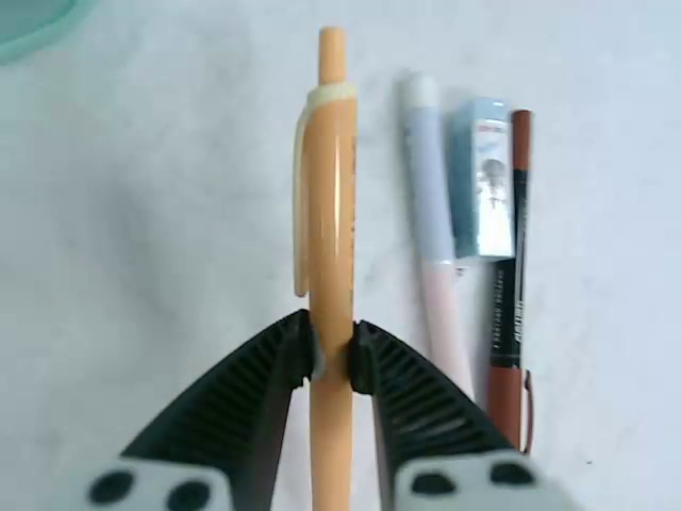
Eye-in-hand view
line length the small pale-blue eraser at pixel (484, 181) to the spot at pixel (293, 127) (mm) ... 73
greater camera distance (the white-and-pink pen at pixel (435, 235), the orange pen at pixel (332, 192)) ... white-and-pink pen
measured depth of the small pale-blue eraser at pixel (484, 181) (mm) ... 178
range to the red-brown pen at pixel (516, 289) (mm) ... 181
camera-to-spot at pixel (86, 23) distance (mm) ... 148
estimated depth of the spot at pixel (418, 179) (mm) ... 176
the white-and-pink pen at pixel (435, 235) to the red-brown pen at pixel (516, 289) dist (mm) ... 38
